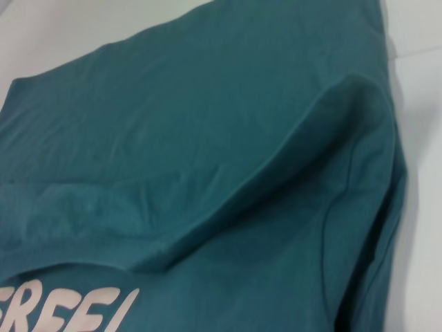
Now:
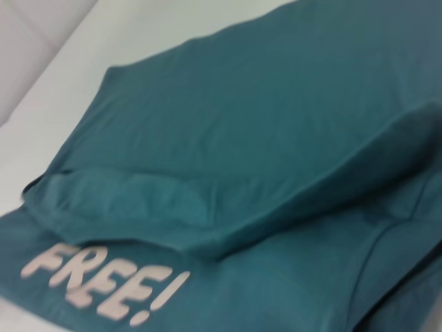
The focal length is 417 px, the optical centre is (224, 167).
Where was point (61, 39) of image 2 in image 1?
out of view
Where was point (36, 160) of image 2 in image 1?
out of view
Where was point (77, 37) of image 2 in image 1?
out of view
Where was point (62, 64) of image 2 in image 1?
out of view
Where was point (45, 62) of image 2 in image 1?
out of view
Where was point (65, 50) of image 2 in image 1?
out of view
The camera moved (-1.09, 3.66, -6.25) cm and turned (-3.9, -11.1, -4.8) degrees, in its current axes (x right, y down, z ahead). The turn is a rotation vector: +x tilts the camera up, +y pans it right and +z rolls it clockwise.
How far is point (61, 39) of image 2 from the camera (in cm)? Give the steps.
Same point in image 1: out of view, so can't triangulate
Depth by eye ≈ 102.3 cm
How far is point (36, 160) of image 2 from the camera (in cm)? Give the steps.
Same point in image 1: out of view, so can't triangulate
Depth by eye ≈ 66.1 cm
